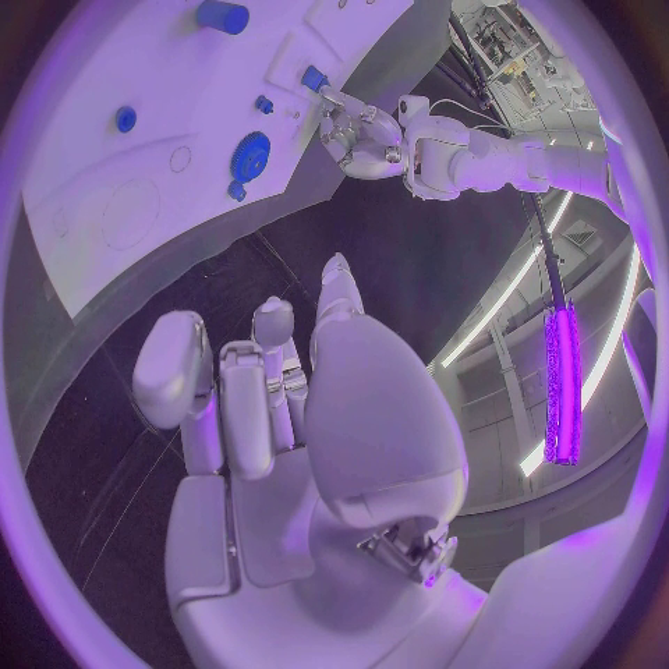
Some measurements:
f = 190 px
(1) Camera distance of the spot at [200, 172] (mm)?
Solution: 149 mm
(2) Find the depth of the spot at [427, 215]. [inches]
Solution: 28.5 in
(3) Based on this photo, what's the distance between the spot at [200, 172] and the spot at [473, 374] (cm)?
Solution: 347.5 cm
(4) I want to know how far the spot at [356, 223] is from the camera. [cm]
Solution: 80.6 cm
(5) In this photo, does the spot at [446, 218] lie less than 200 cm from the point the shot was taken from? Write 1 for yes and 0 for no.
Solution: 1
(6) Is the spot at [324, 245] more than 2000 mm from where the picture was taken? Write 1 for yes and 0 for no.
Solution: 0
